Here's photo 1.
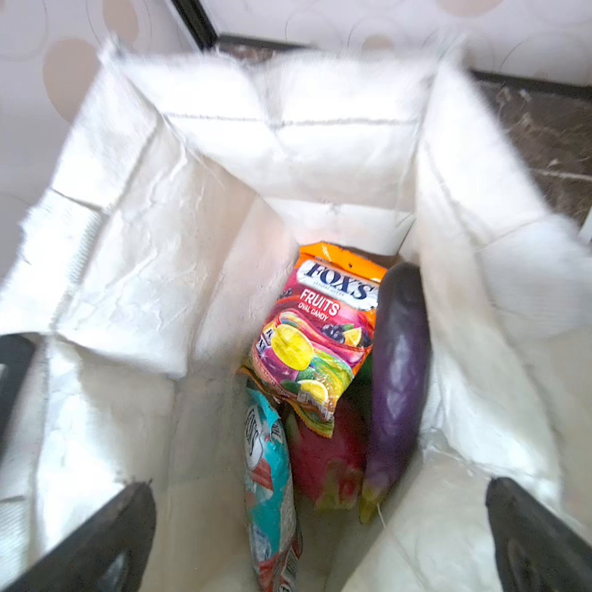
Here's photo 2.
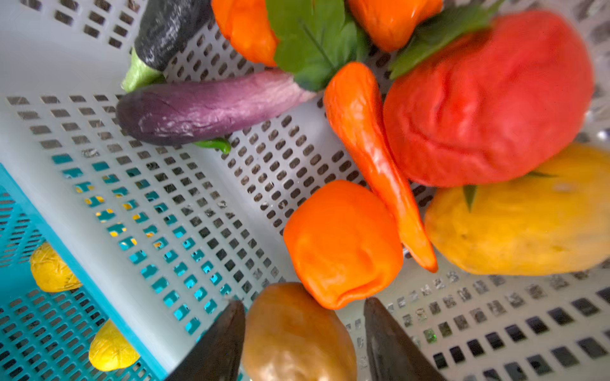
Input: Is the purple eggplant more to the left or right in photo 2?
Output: Left.
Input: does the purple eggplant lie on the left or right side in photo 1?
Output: Right.
